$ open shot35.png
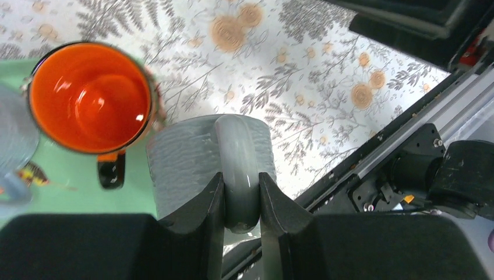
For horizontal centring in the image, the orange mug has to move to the right.
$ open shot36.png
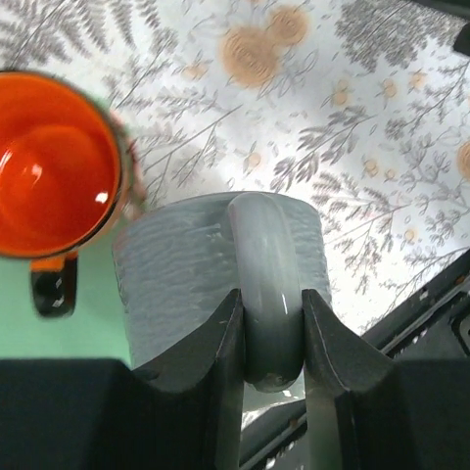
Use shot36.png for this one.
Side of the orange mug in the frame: left.
